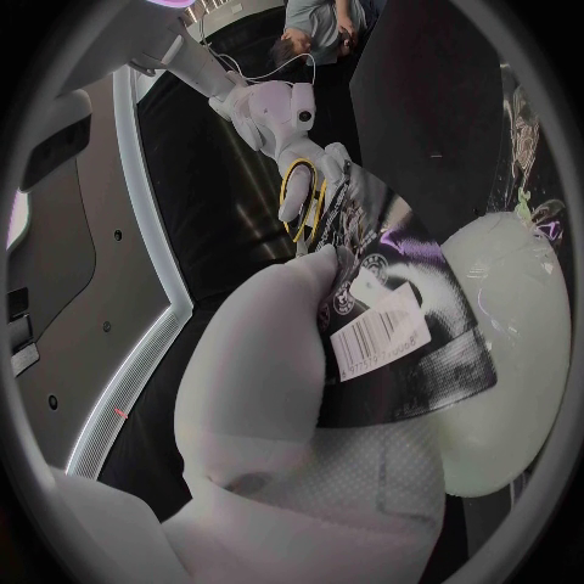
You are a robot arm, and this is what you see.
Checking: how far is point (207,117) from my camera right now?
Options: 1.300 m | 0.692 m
0.692 m

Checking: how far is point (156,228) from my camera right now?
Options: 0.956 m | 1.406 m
0.956 m

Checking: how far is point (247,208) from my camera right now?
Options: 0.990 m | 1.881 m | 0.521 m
0.990 m

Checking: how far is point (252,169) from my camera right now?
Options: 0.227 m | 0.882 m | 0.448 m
0.882 m

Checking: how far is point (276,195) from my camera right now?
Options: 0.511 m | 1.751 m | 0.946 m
0.946 m

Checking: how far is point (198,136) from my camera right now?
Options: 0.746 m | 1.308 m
0.746 m

